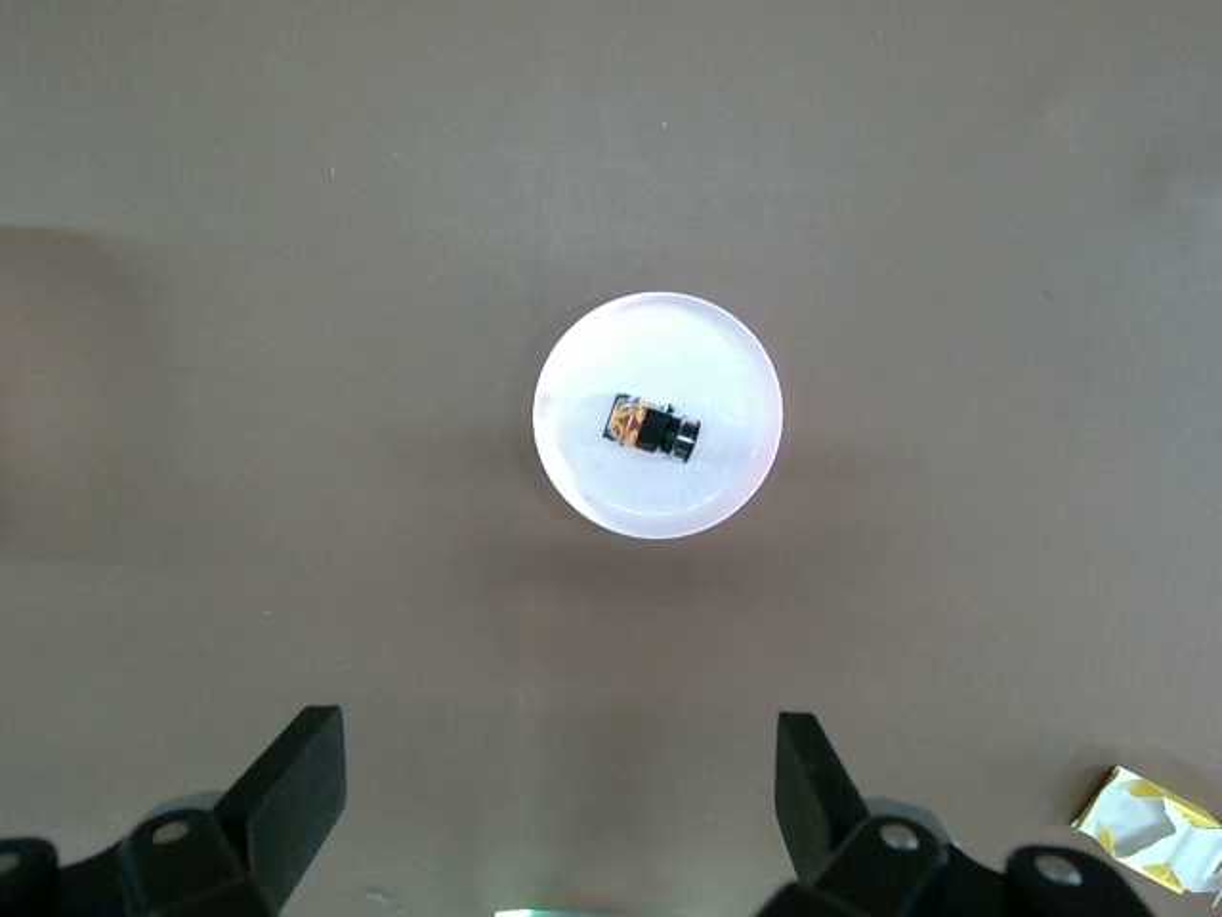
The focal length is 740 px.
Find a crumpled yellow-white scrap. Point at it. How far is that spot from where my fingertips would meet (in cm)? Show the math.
Where the fingertips would meet: pixel (567, 730), depth ≈ 16.4 cm
Crumpled yellow-white scrap: pixel (1146, 826), depth ≈ 61.3 cm
Ahead = object depth - fingertip depth = 61.3 - 16.4 = 44.9 cm
Right of the fingertips ≈ 45.5 cm
Down from the fingertips ≈ 24.6 cm
Distance = √(ahead² + right² + down²) = √(44.9² + 45.5² + 24.6²) = 68.5 cm
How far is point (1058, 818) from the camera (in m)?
0.631
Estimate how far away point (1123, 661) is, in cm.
60.2
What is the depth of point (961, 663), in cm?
60.3
